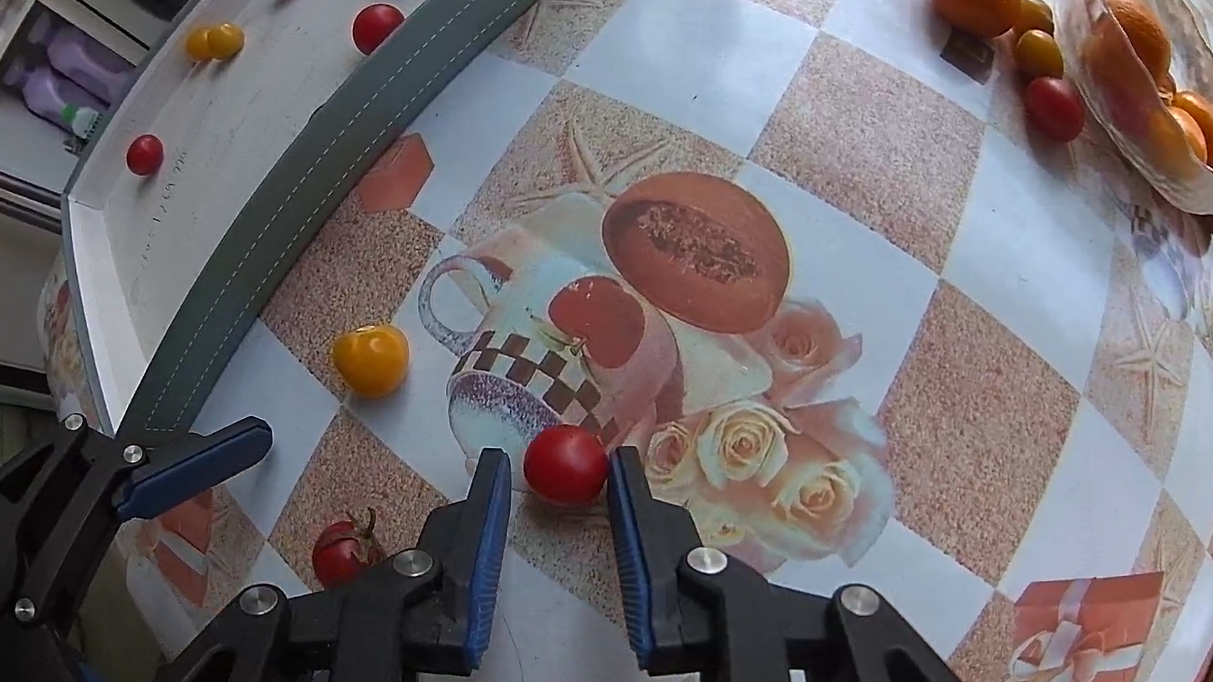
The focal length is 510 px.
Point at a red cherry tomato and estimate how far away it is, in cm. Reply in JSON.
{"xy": [566, 465], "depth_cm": 11.5}
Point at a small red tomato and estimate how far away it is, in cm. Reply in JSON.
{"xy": [375, 23], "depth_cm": 15.8}
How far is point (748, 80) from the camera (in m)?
0.14
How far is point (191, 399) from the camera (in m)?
0.16
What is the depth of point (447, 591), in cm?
7.5
